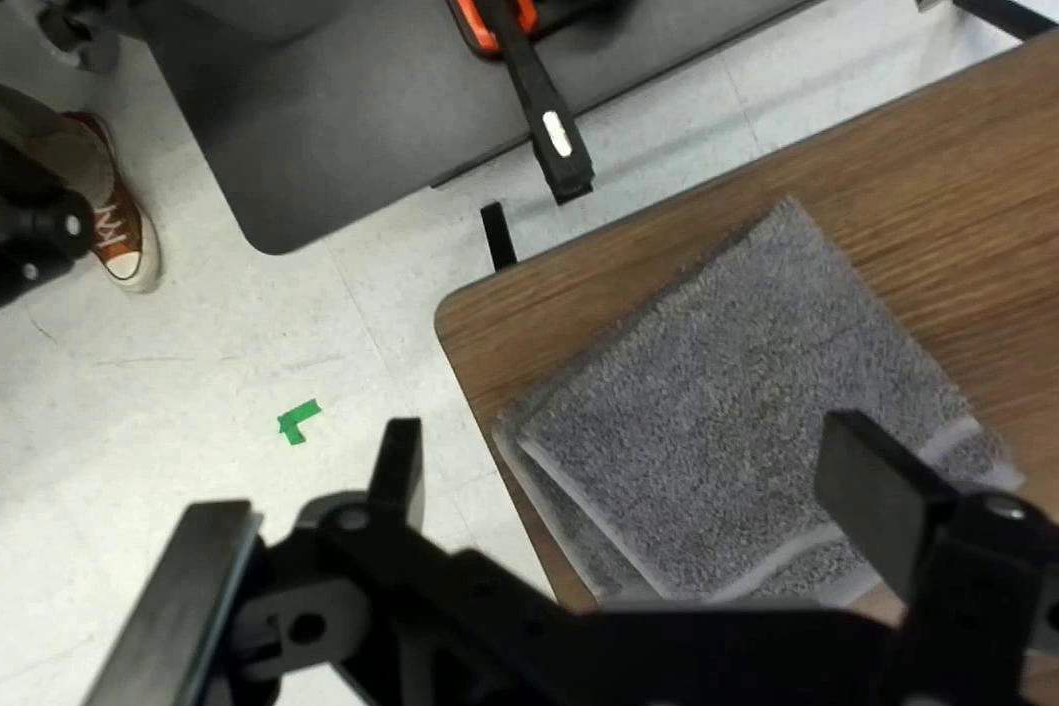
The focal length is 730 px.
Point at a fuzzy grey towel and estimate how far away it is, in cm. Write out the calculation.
Location: (667, 431)
Edge pixels: (603, 572), (907, 333)
Size in pixels = √((907 - 603)² + (572 - 333)²) = 387 px
Physical size ≈ 18.6 cm
Depth = focal length · physical size / size in pixels = 730 · 18.6 / 387 = 35.1 cm
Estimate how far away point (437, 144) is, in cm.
36.1
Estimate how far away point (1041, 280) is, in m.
0.345
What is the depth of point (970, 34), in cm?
96.7
